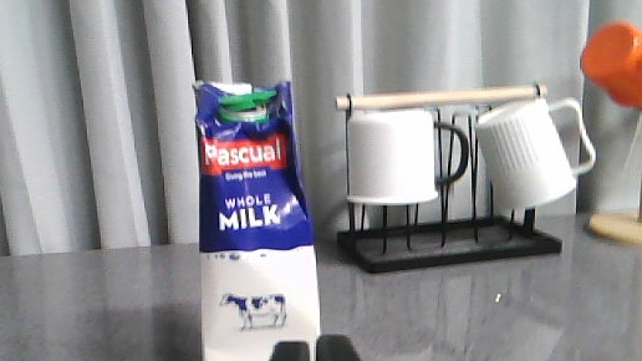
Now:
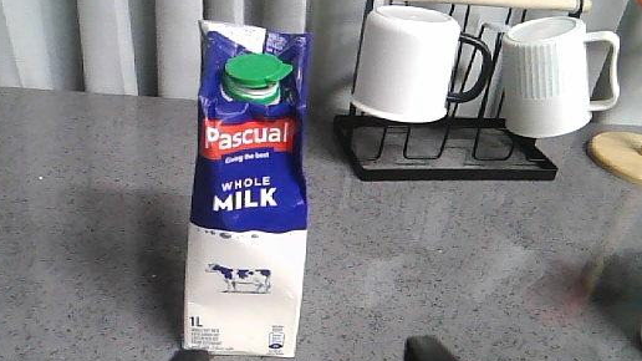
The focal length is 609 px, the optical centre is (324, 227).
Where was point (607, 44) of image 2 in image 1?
[571, 112]
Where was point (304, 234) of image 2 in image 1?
[311, 256]
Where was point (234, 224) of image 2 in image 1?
[242, 243]
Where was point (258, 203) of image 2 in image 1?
[262, 221]
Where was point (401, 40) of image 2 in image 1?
[380, 130]
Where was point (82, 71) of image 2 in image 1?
[99, 234]
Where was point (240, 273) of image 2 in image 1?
[255, 302]
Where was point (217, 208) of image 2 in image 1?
[223, 227]
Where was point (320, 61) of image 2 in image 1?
[316, 191]
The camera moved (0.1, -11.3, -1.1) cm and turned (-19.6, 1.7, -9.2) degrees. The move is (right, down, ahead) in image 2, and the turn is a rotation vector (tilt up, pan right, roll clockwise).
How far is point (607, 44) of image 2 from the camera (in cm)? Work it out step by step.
In image 1: (571, 112)
Lens distortion: small
Without the rotation = (571, 112) rotated by (19.6, -1.7, 9.2) degrees = (614, -77)
Shift in y = -77 − 44 = -121 px
Pixels from centre = -77 − 227 = -304 px
Depth = (focal length × move down − pixels from centre × move ahead) ÷ shift = (609 × (-11.3) − (-304) × (-1.1)) ÷ (-121) = (-6881.7 − 334.4) ÷ (-121) = -7216.1 ÷ (-121) = 59.6 cm
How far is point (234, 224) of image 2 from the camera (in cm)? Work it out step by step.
In image 1: (242, 243)
Lens distortion: small
Without the rotation = (242, 243) rotated by (19.6, -1.7, 9.2) degrees = (234, 12)
Shift in y = 12 − 224 = -212 px
Pixels from centre = 12 − 227 = -215 px
Depth = (focal length × move down − pixels from centre × move ahead) ÷ shift = (609 × (-11.3) − (-215) × (-1.1)) ÷ (-212) = (-6881.7 − 236.5) ÷ (-212) = -7118.2 ÷ (-212) = 33.6 cm
